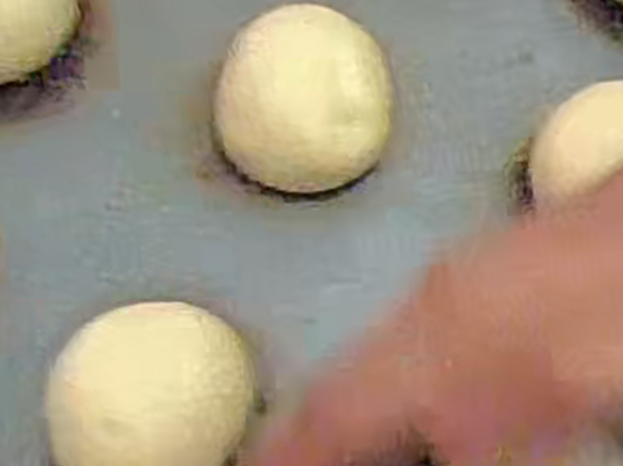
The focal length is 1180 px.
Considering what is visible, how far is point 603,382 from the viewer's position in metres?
0.392

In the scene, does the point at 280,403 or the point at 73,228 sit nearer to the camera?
the point at 280,403

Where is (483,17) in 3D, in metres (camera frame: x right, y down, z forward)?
(0.069, -0.087, 0.471)

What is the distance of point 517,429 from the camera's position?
1.270 feet

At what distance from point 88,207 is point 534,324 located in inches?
6.55

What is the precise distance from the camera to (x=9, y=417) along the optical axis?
0.390 meters

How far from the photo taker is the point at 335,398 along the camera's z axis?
393 millimetres

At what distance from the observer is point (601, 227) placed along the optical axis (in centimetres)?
41.0

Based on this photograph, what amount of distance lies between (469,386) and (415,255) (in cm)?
5.2

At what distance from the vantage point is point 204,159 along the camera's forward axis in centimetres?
45.0

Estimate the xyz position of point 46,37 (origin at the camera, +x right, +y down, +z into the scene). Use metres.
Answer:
(-0.099, -0.073, 0.453)

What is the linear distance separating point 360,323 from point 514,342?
0.176 ft

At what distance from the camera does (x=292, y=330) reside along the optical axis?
0.407m

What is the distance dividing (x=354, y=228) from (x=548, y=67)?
102 mm

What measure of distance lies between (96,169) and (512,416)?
17.7cm

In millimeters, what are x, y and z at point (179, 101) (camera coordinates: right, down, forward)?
(-50, -50, 457)

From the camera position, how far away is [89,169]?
44.2 cm

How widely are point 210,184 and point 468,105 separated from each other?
4.07 inches

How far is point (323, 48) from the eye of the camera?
417mm

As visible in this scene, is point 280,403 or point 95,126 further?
point 95,126
